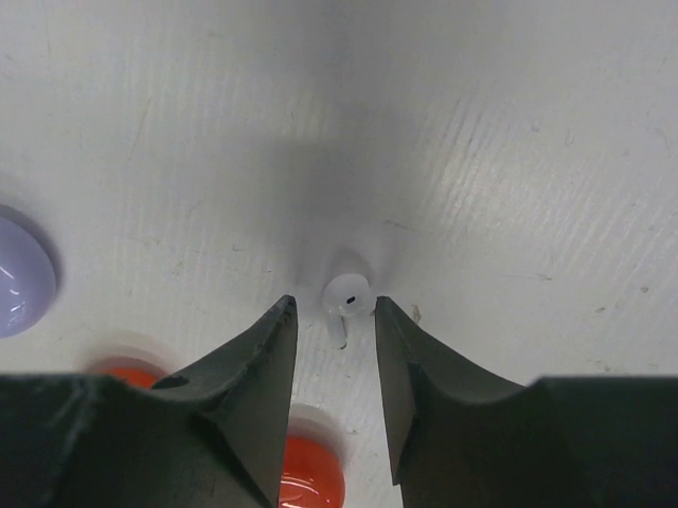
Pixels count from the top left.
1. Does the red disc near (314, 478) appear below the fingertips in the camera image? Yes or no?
Yes
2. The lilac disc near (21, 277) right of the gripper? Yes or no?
No
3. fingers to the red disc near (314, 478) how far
78 mm
